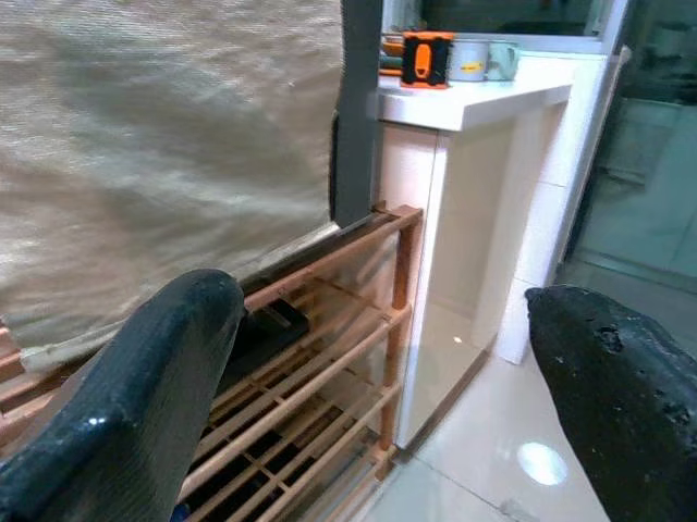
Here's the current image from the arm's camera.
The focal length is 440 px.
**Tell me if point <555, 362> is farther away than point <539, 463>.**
No.

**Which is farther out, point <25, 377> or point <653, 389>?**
point <25, 377>

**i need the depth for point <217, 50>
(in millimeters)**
329

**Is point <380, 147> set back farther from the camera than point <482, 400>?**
No.

